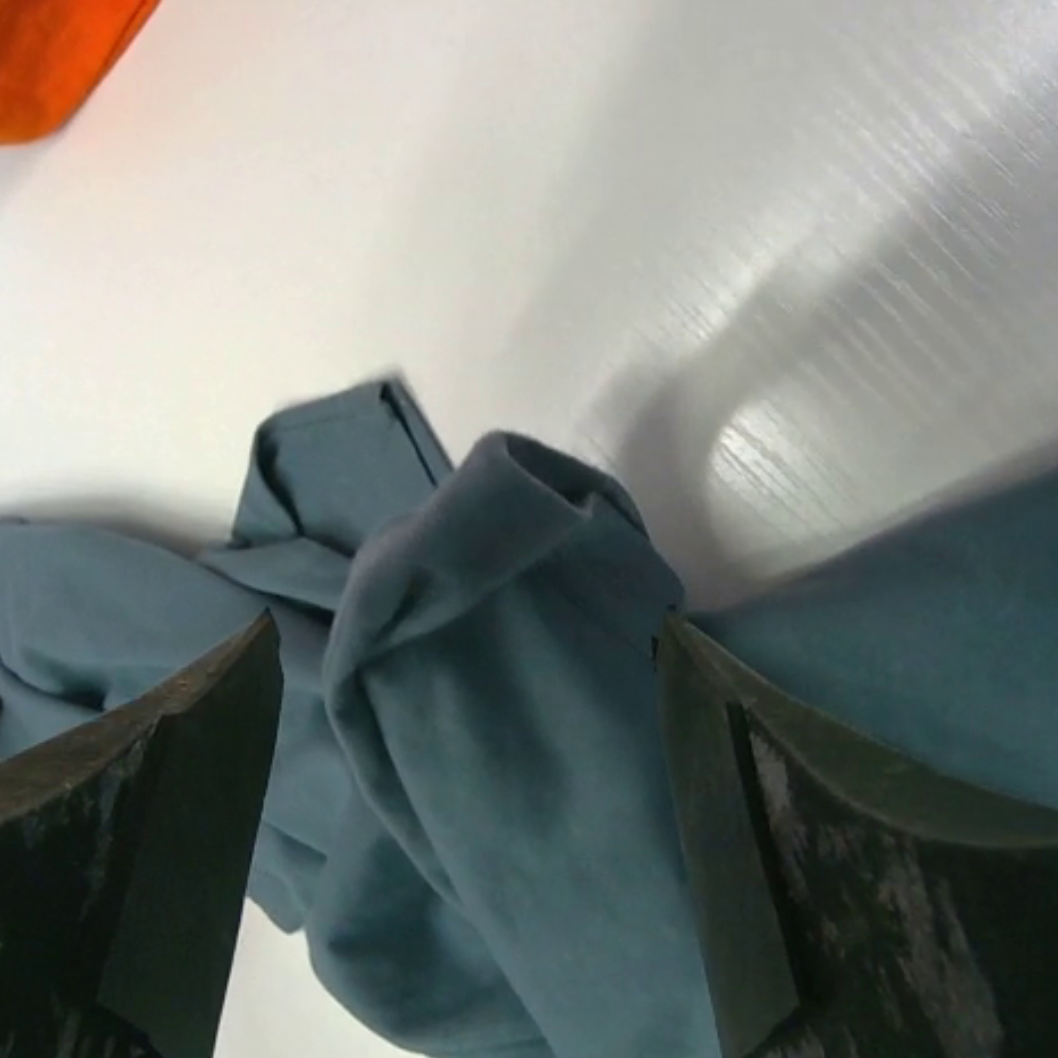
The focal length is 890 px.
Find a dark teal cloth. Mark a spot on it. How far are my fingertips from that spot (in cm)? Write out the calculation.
Where the fingertips would meet: pixel (467, 645), depth ≈ 14.9 cm
Dark teal cloth: pixel (468, 841), depth ≈ 19.5 cm
Forward = object depth - fingertip depth = 19.5 - 14.9 = 4.6 cm
Right of the fingertips ≈ -0.2 cm
Down from the fingertips ≈ 4.9 cm
Total distance = sqrt(forward^2 + right^2 + down^2) = sqrt(4.6^2 + (-0.2)^2 + 4.9^2) = 6.7 cm
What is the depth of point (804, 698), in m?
0.198
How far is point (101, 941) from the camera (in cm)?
8.3
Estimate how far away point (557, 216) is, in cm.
19.9
